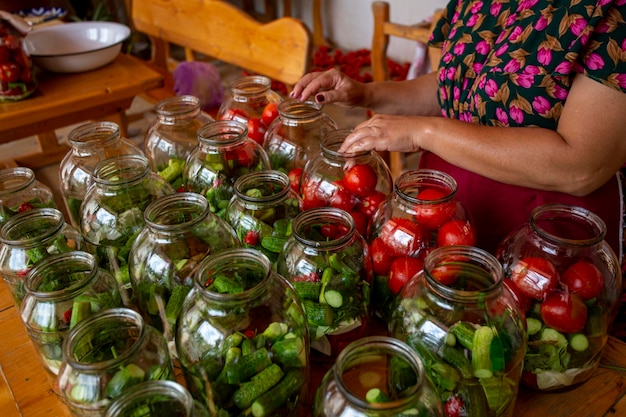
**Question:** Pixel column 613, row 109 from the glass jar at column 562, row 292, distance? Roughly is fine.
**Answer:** around 36 cm

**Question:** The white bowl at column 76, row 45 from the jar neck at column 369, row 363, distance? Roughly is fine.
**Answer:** around 167 cm

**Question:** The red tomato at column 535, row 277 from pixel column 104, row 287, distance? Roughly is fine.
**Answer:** around 52 cm

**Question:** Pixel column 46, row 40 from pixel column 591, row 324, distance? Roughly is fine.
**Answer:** around 171 cm

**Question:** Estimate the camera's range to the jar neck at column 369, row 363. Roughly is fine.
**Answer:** around 84 cm

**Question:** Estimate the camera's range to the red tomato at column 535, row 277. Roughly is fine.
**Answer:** around 97 cm

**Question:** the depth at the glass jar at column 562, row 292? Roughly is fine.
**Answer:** around 96 cm

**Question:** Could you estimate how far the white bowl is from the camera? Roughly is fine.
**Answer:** around 222 cm

